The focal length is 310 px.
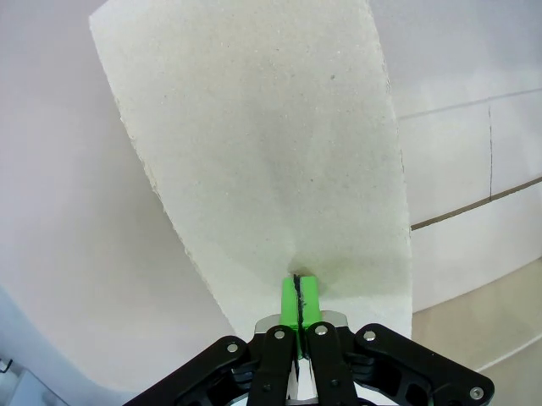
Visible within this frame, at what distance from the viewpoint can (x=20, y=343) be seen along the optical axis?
388mm

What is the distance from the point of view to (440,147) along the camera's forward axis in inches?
8.49

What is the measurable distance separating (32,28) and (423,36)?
31.2cm

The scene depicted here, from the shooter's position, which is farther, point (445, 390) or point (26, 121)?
point (26, 121)

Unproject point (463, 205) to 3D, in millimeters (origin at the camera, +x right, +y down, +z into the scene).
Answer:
(176, -2, 239)

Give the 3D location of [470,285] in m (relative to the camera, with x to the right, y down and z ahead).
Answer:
(0.226, 0.088, 0.285)

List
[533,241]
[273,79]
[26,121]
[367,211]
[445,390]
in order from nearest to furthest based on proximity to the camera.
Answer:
[445,390], [273,79], [367,211], [26,121], [533,241]

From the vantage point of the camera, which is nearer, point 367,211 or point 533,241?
point 367,211

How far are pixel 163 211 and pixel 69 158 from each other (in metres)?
0.099

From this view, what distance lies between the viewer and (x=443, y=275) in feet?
0.904

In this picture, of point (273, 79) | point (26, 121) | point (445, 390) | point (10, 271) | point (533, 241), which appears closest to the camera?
point (445, 390)

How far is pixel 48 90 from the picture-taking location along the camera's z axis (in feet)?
0.643

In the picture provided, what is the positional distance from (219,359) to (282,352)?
2.1 cm

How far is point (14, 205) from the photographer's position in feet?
0.819

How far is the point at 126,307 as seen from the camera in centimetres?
30.9

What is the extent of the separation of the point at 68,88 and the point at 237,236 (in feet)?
0.629

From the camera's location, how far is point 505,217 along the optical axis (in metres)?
0.243

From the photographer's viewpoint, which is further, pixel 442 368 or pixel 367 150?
pixel 367 150

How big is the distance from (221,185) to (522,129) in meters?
0.267

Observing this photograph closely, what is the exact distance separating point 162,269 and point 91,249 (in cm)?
7.8

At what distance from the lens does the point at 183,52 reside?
105mm

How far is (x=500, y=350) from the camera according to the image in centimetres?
21.8

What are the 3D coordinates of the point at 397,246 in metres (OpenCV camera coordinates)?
(0.060, 0.019, 0.134)
